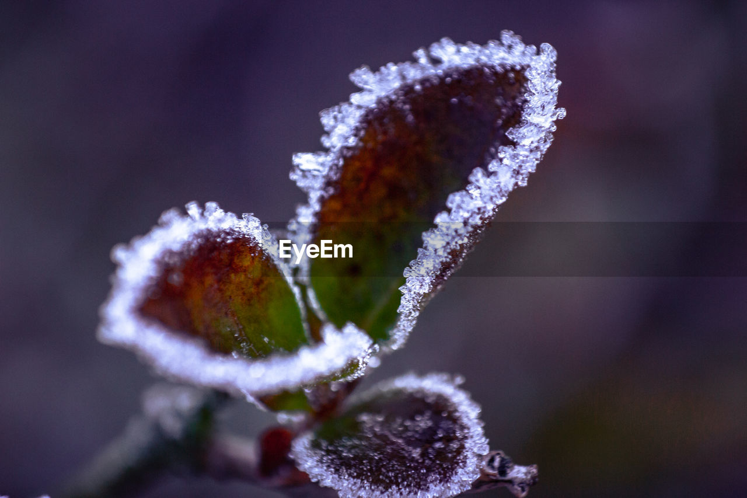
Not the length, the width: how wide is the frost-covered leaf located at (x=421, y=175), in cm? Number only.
1

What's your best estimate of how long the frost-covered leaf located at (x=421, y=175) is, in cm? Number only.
2

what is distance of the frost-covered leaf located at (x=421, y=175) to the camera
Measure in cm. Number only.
5

